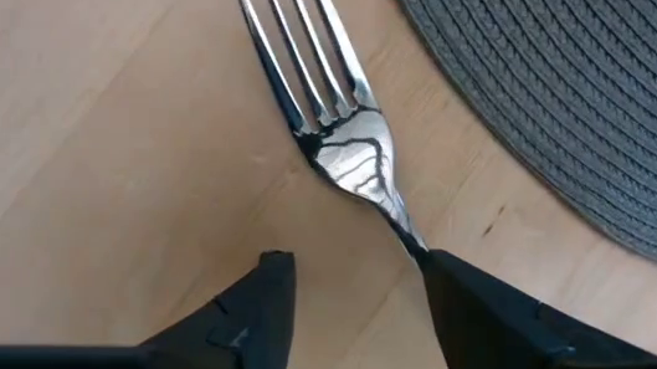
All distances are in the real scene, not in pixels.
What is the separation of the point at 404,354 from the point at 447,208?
50 mm

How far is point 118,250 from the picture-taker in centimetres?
10.6

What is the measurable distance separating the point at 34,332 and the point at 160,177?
0.05 m

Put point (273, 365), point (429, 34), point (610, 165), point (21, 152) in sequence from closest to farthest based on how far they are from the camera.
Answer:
1. point (273, 365)
2. point (21, 152)
3. point (429, 34)
4. point (610, 165)

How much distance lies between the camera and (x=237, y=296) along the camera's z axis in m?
0.07

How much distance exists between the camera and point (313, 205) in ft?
0.39

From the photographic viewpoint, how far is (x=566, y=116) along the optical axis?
134 mm

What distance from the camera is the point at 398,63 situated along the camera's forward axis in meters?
0.12

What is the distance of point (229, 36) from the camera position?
4.29 inches

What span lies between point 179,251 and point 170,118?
0.04 meters

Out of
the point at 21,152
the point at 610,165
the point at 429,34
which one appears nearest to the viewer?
the point at 21,152

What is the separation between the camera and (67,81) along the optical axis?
0.10 meters

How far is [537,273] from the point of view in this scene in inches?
5.62

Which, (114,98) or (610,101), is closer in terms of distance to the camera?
(114,98)

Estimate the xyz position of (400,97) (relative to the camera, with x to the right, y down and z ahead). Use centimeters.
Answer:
(2.2, -2.6, 12.3)

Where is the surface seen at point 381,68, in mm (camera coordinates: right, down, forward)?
(16, -34, 121)

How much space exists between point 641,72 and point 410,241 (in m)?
0.10

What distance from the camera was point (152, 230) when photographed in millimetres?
108

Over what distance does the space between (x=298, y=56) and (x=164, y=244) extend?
0.06 m

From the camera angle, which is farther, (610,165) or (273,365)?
(610,165)

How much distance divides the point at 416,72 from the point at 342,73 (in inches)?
0.97

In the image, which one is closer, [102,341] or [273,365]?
[273,365]

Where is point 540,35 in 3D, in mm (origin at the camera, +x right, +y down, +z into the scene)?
(66, -46, 128)
